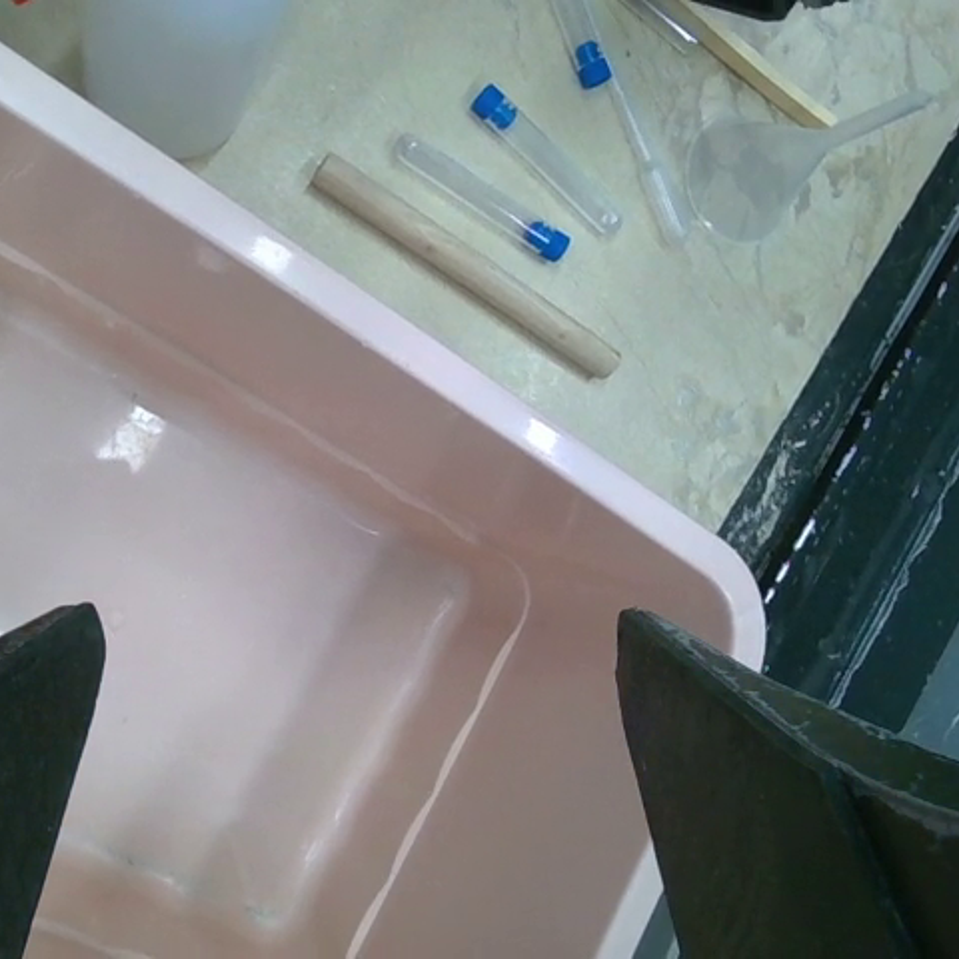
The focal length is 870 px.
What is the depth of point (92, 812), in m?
0.313
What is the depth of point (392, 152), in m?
0.354
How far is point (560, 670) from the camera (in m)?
0.295
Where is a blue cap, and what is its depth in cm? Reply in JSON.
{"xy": [490, 104], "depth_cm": 35.9}
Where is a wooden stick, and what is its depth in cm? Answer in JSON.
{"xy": [342, 180], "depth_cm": 33.8}
